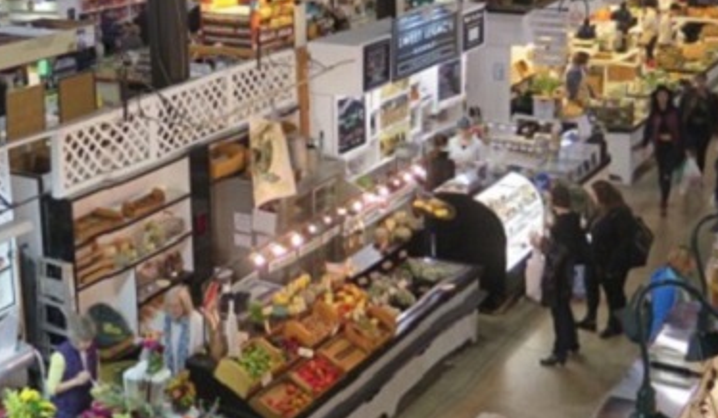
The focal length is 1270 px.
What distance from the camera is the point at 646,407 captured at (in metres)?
5.20

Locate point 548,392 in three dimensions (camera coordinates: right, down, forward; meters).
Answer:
(1.44, 1.40, 9.80)

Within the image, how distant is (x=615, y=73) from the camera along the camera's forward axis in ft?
58.1

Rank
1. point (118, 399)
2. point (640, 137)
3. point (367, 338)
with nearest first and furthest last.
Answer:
point (118, 399) < point (367, 338) < point (640, 137)

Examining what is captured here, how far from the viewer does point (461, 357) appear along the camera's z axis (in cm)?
1045

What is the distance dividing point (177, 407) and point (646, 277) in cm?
602

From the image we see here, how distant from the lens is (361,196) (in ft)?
34.8

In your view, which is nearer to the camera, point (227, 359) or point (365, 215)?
point (227, 359)

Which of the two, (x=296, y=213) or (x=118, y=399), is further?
(x=296, y=213)

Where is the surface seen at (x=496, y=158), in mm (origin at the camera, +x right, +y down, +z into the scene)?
(1356, -502, 12743)

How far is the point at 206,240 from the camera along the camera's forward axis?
33.5 feet

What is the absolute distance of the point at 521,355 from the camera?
1048cm

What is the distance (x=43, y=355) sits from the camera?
881 centimetres

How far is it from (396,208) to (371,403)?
247cm

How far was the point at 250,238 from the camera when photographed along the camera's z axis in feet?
33.2

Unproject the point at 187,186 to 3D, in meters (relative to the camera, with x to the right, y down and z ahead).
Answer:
(-1.35, -0.17, 9.97)

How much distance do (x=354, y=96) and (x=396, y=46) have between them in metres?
0.62

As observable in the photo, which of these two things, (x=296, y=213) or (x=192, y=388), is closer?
(x=192, y=388)

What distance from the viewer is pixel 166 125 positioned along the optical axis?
9.23m

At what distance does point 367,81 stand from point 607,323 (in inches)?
114

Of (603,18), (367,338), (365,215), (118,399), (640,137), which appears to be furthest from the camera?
(603,18)

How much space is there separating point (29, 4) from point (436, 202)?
917 cm

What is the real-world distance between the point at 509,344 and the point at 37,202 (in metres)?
4.21
